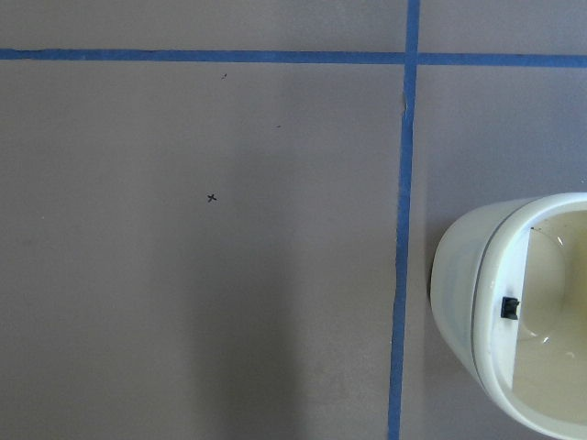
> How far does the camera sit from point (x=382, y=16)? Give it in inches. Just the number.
14.2
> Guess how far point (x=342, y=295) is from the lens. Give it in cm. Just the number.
36.8
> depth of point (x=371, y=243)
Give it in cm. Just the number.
36.5
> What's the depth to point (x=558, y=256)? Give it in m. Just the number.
0.350
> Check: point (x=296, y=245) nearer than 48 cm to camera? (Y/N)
Y
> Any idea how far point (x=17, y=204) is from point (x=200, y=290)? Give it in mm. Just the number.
185
